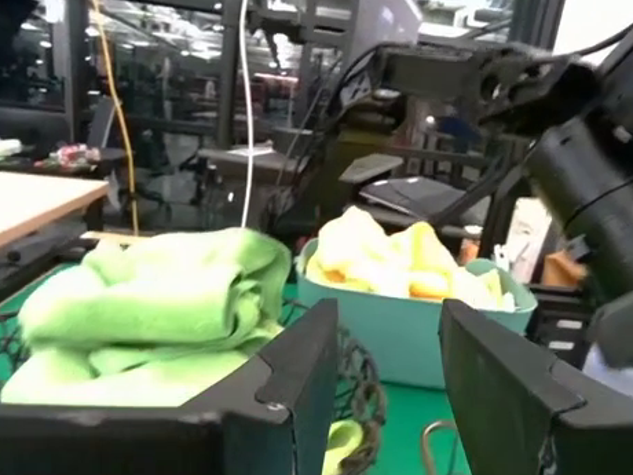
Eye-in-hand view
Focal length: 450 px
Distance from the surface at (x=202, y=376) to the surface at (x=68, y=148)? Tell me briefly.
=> They're about 217.4 centimeters apart.
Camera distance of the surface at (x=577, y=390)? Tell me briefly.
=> It's roughly 6.0 centimeters from the lens.
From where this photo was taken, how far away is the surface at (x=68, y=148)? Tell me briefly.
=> Its depth is about 209.2 centimeters.
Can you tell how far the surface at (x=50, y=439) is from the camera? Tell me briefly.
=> Depth: 3.7 centimeters.
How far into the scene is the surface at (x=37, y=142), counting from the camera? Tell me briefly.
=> 221.8 centimeters, roughly.
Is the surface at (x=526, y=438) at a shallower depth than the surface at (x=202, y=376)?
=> yes
